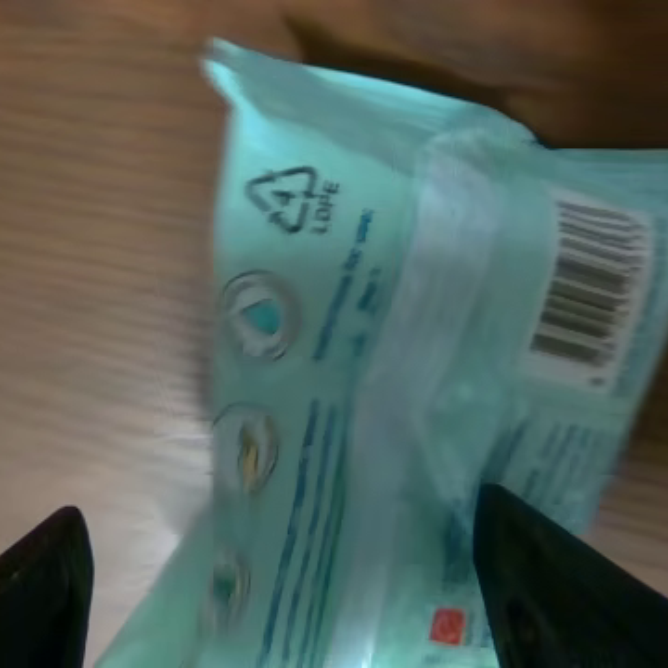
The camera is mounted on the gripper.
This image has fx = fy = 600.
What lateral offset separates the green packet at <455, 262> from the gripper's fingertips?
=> right 0.032 meters
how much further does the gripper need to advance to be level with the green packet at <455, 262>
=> 0.026 meters
